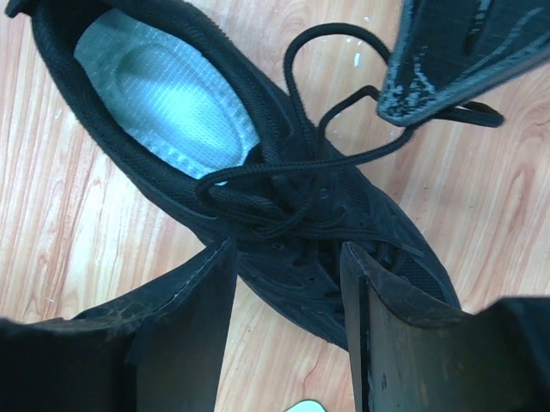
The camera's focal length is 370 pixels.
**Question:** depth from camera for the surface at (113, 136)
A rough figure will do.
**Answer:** approximately 0.15m

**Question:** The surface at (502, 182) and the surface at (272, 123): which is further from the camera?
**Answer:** the surface at (502, 182)

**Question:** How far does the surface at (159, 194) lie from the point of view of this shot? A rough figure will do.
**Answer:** approximately 0.16m

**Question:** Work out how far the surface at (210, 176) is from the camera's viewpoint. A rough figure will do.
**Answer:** approximately 0.15m

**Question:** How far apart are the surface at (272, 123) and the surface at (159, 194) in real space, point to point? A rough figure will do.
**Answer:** approximately 0.06m

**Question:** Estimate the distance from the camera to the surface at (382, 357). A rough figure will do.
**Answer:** approximately 0.07m

